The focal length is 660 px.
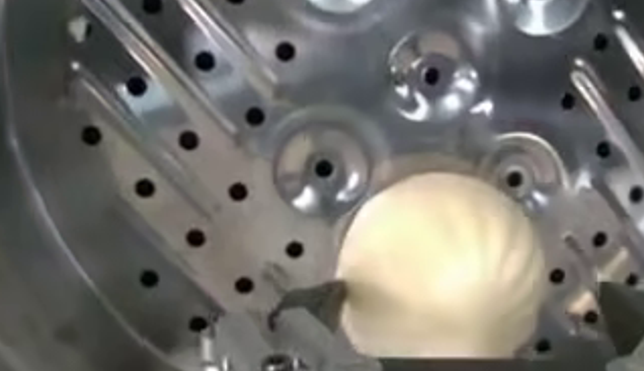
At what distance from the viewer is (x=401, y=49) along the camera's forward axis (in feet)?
0.762

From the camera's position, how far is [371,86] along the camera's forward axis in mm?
236

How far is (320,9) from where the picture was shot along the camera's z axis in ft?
0.747

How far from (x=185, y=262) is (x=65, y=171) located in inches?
1.97

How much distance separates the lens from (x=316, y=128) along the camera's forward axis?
0.785ft

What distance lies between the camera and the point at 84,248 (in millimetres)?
237

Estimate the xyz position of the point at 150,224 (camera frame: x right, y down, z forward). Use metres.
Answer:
(-0.058, 0.013, 0.246)

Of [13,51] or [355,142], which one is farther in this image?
[355,142]

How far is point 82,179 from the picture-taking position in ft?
0.772

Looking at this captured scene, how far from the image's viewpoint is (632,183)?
0.245m

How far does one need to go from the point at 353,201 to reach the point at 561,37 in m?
0.098

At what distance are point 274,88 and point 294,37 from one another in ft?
0.062

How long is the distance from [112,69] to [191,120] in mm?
30

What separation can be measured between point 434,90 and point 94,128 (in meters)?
0.117

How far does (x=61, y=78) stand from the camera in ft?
0.748

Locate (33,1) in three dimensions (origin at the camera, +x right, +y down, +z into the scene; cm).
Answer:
(-8.7, -5.7, 21.7)

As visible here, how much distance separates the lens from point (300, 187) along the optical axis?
9.62 inches

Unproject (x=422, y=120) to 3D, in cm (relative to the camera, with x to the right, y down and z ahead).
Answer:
(3.7, -2.4, 24.0)

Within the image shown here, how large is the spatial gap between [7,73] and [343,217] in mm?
116
